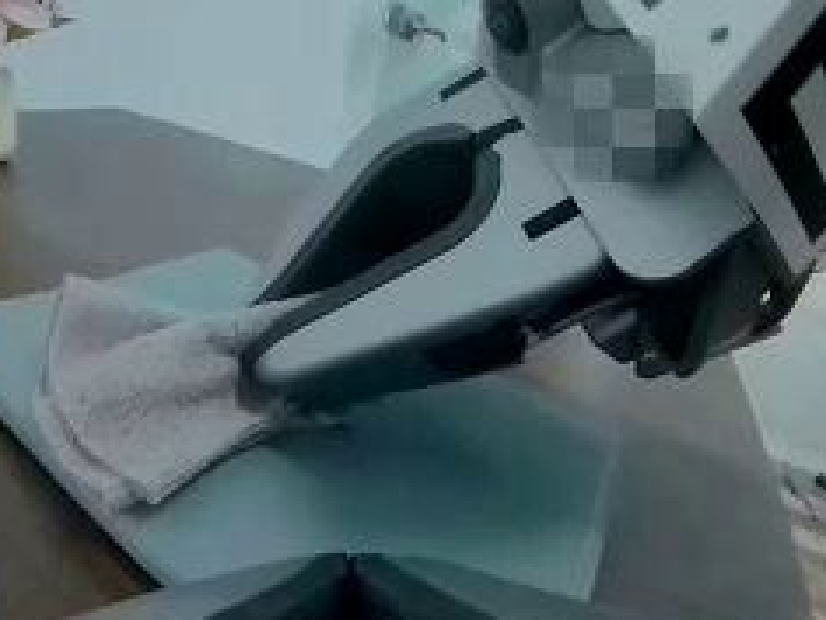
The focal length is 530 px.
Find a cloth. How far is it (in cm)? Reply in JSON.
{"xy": [145, 397], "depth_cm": 14.0}
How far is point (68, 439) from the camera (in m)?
0.131
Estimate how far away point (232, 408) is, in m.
0.155
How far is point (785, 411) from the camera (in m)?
1.780
